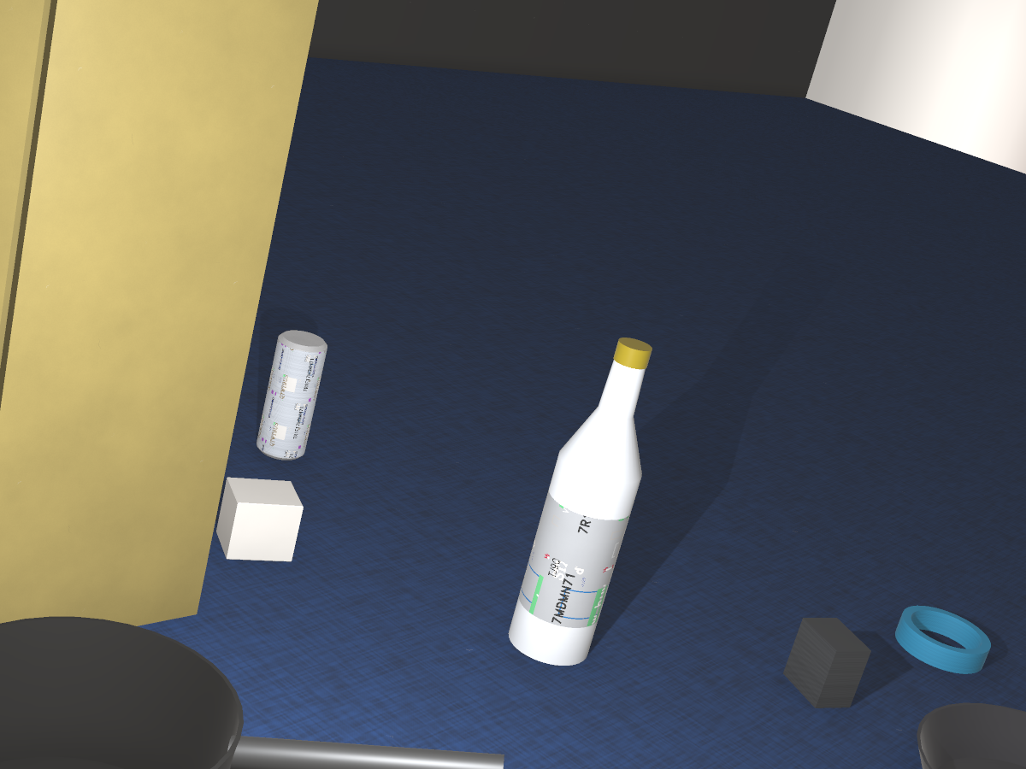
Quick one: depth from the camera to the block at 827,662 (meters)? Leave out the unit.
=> 1.37
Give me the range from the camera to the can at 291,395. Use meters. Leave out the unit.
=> 1.57
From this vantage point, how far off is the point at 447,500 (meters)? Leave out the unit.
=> 1.61
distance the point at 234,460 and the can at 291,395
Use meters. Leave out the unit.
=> 0.09
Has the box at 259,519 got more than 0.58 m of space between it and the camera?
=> Yes
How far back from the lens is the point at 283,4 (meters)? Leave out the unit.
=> 1.08
